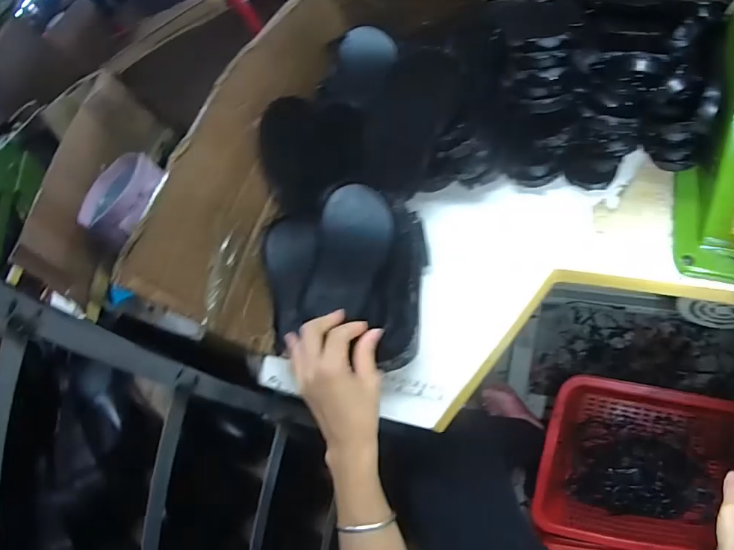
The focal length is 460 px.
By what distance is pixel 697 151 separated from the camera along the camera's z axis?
41.7cm

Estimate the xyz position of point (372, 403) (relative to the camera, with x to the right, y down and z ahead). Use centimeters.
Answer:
(0.3, 11.4, 40.3)

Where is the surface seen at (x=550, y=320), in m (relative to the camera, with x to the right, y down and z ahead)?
(0.523, 0.128, 1.240)

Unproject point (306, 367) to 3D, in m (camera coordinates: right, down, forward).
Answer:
(-0.057, 0.082, 0.410)

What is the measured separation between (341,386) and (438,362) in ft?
0.520

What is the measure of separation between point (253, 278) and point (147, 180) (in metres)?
0.408

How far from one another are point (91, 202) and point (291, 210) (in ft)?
2.135

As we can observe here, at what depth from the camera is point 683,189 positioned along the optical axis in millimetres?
442

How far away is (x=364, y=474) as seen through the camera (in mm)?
386

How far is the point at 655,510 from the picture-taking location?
855 millimetres

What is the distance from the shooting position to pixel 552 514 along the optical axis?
904mm

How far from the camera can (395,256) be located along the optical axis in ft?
1.700

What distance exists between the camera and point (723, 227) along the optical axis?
1.217ft

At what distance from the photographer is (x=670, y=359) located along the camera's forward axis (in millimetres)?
1043

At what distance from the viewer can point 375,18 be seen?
678mm
